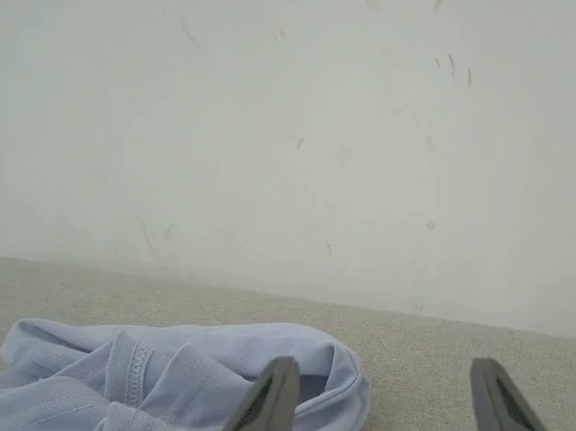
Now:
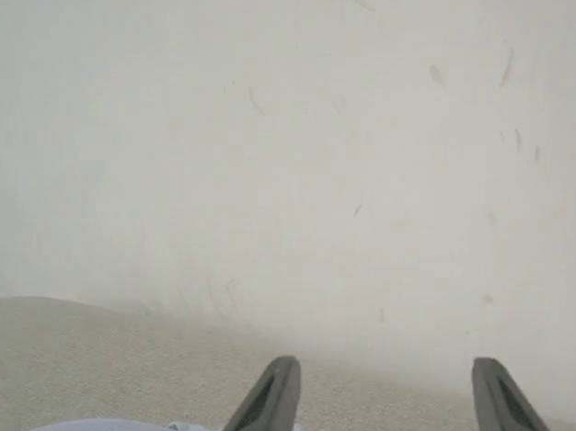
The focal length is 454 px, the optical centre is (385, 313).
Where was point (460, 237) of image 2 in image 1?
[401, 164]
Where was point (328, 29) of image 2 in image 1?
out of view
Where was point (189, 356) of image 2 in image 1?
[138, 285]
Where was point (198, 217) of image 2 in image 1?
[131, 157]
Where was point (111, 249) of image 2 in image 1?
[34, 199]
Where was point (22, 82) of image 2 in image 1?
out of view
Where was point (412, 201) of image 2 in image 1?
[354, 130]
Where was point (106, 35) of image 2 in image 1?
out of view
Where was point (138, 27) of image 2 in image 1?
out of view
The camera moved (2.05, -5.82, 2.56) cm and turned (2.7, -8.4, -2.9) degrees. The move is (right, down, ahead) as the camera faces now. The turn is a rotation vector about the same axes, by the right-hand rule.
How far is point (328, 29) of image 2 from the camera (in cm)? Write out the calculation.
Match in image 1: out of view, so can't triangulate
Depth ~ 41.7 cm
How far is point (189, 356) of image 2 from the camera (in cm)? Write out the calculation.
Match in image 1: (138, 285)
Lens distortion: small
Without the rotation = (138, 285) rotated by (-2.7, 8.4, 2.9) degrees = (220, 298)
Shift in y = 298 - 356 = -58 px
Pixels from centre = 298 - 313 = -15 px
Depth = (focal length * move down - pixels from centre * move ahead) / shift = (454 * (-5.82) - (-15) * 2.56) / (-58) = (-2642.28 - (-38.4)) / (-58) = -2603.88 / (-58) = 44.9 cm
